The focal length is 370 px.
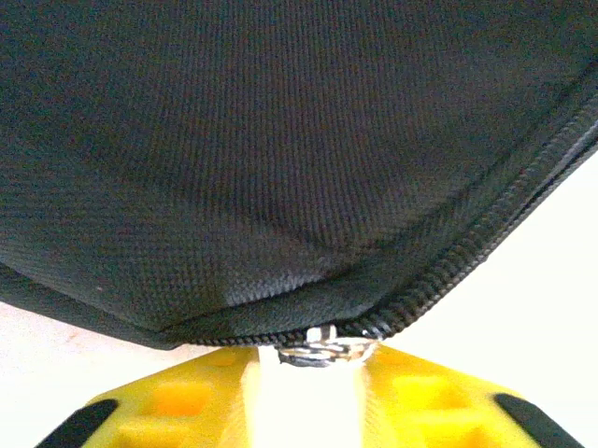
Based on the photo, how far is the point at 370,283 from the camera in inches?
2.86

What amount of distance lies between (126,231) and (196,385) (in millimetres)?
36

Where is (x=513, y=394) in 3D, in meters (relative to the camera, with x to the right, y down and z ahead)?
(0.038, 0.030, 0.064)

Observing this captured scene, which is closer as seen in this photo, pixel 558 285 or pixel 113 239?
pixel 113 239

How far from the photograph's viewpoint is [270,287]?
0.246ft

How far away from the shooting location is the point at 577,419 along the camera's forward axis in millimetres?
161

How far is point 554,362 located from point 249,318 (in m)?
0.151

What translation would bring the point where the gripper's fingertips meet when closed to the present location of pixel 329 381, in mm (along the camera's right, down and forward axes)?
(9, 25, 44)

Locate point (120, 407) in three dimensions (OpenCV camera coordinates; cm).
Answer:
(-3.1, 3.2, 6.2)

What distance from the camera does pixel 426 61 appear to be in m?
0.122

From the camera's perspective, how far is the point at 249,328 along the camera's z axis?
7.6cm

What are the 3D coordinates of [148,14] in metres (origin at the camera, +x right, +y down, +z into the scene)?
(-0.049, -0.067, 0.118)

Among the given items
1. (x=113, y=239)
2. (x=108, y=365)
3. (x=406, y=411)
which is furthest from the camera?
(x=108, y=365)

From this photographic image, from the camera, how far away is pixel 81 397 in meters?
0.122

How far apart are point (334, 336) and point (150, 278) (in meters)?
0.042

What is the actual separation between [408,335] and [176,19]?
14.1 centimetres

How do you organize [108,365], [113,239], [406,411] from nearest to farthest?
[406,411] < [113,239] < [108,365]

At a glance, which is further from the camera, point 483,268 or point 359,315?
point 483,268

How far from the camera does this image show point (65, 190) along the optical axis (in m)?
0.084

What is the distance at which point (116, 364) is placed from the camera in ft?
0.407

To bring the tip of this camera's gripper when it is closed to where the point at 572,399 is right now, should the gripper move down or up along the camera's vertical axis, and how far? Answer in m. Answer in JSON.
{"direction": "down", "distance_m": 0.043}

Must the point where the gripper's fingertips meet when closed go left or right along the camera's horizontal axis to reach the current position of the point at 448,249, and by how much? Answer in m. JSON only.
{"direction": "right", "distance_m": 0.030}

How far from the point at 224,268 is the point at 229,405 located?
0.026 meters

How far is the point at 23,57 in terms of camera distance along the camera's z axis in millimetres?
108

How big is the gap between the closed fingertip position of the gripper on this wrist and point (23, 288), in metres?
0.083

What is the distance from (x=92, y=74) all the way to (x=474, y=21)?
0.422ft

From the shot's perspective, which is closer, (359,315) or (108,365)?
(359,315)
